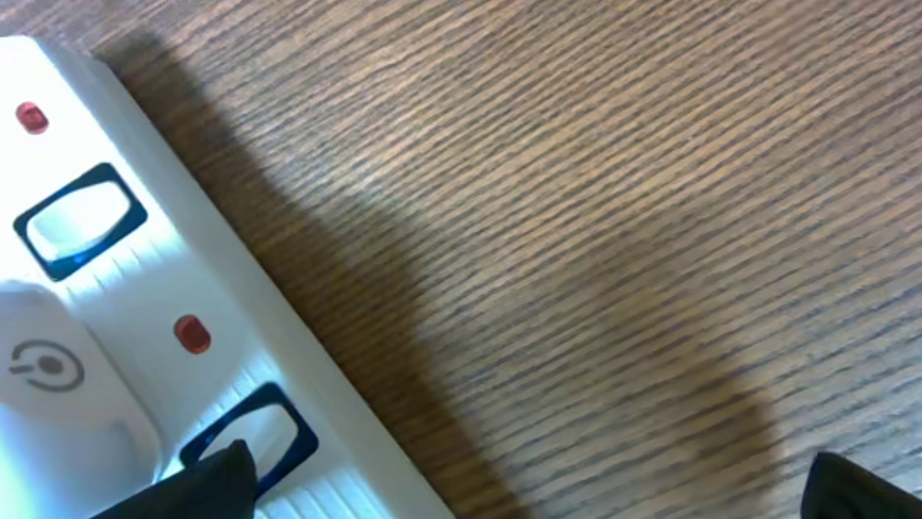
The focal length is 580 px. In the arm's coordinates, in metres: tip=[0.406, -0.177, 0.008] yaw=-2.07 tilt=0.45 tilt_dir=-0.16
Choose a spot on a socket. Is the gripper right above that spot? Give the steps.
Socket: pixel (112, 307)
Going straight down, the gripper lands at: (543, 445)
Offset right in the picture ≈ -0.080 m
Offset up in the picture ≈ 0.027 m
Picture right, in the arm's axes = (cos(yaw), sin(yaw)) = (cos(-2.07), sin(-2.07)) = (-0.479, -0.878)
Picture up, in the arm's axes = (-sin(yaw), cos(yaw)) = (0.878, -0.479)
Move = offset right × picture right + offset up × picture up = -0.080 × (-0.479, -0.878) + 0.027 × (0.878, -0.479) = (0.062, 0.057) m
Target = tip + move = (0.406, -0.177) + (0.062, 0.057) = (0.468, -0.120) m
Length of the move = √(0.062² + 0.057²) = 0.084 m
Lined up (within 0.02 m)? 0.084 ≥ 0.02, so no
